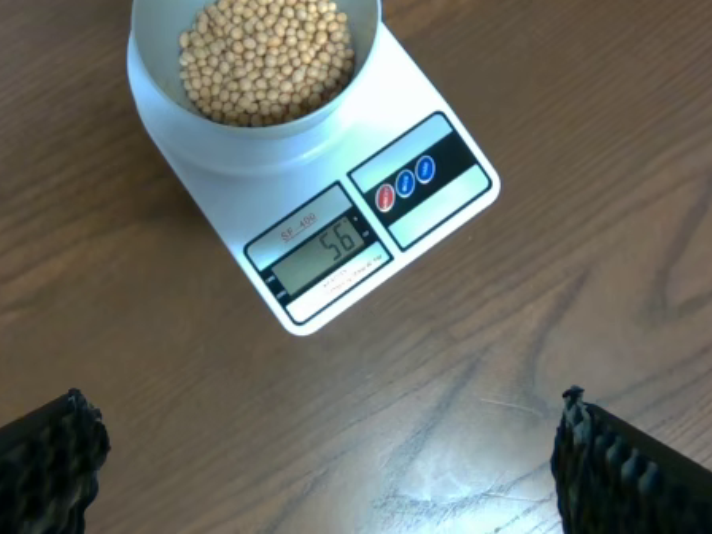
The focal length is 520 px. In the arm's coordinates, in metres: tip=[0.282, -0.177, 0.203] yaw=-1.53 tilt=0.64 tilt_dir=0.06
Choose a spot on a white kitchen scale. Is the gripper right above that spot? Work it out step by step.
White kitchen scale: pixel (218, 201)
Going straight down, the gripper lands at: (335, 370)
Error right in the picture ≈ -0.067 m
Error up in the picture ≈ 0.094 m
Picture right, in the arm's axes = (cos(yaw), sin(yaw)) = (cos(-1.53), sin(-1.53)) = (0.041, -0.999)
Picture up, in the arm's axes = (-sin(yaw), cos(yaw)) = (0.999, 0.041)
Move = error right · picture right + error up · picture up = -0.067 · (0.041, -0.999) + 0.094 · (0.999, 0.041) = (0.091, 0.071) m
Target = tip + move = (0.282, -0.177) + (0.091, 0.071) = (0.373, -0.106) m
Length of the move = √(0.091² + 0.071²) = 0.115 m
Lined up (within 0.02 m)? 0.115 ≥ 0.02, so no
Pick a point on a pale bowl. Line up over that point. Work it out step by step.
Pale bowl: pixel (269, 58)
Going straight down, the gripper lands at: (335, 370)
Error right in the picture ≈ -0.037 m
Error up in the picture ≈ 0.167 m
Picture right, in the arm's axes = (cos(yaw), sin(yaw)) = (cos(-1.53), sin(-1.53)) = (0.041, -0.999)
Picture up, in the arm's axes = (-sin(yaw), cos(yaw)) = (0.999, 0.041)
Move = error right · picture right + error up · picture up = -0.037 · (0.041, -0.999) + 0.167 · (0.999, 0.041) = (0.165, 0.044) m
Target = tip + move = (0.282, -0.177) + (0.165, 0.044) = (0.447, -0.133) m
Length of the move = √(0.165² + 0.044²) = 0.171 m
Lined up to begin with (within 0.02 m)? 0.171 ≥ 0.02, so no
